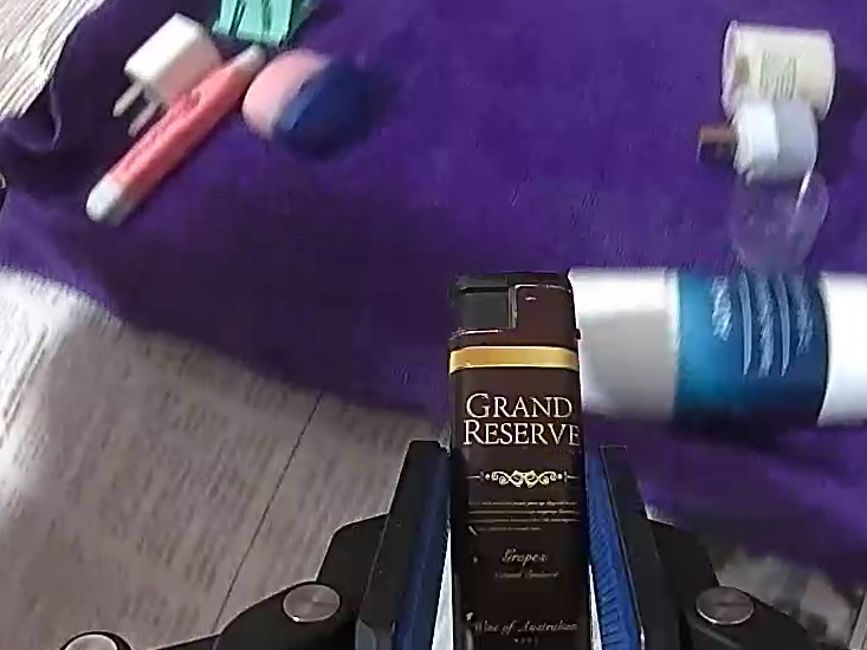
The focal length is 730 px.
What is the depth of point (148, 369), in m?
0.22
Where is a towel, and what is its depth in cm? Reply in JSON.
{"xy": [534, 18], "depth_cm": 25.9}
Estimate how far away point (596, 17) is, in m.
0.26
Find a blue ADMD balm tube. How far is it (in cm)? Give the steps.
Location: (750, 349)
Edges: (728, 419), (729, 273)
Apparent size = sqrt((729 - 728)**2 + (419 - 273)**2) = 146 px
Physical size ~ 3.3 cm
Distance = focal length * physical size / apparent size = 730 * 3.3 / 146 = 16.5 cm
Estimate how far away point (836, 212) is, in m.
0.20
